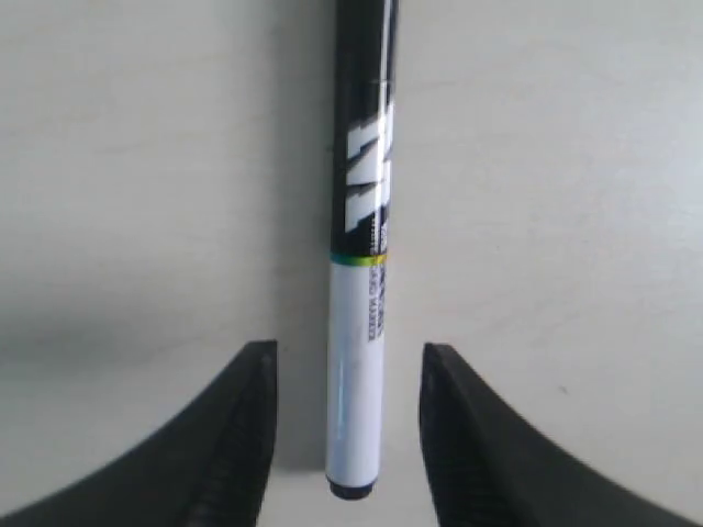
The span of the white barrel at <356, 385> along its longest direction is 6.1 centimetres.
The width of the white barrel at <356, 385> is 1.4 centimetres.
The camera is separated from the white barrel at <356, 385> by 14.0 centimetres.
